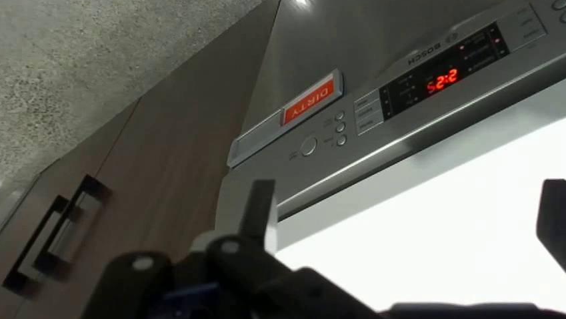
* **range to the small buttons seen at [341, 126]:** 0.48 meters
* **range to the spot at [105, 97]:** 1.26 meters
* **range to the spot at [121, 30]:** 1.14 meters
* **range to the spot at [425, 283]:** 0.49 meters
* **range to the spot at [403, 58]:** 0.49 meters
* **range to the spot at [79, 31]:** 1.14 meters
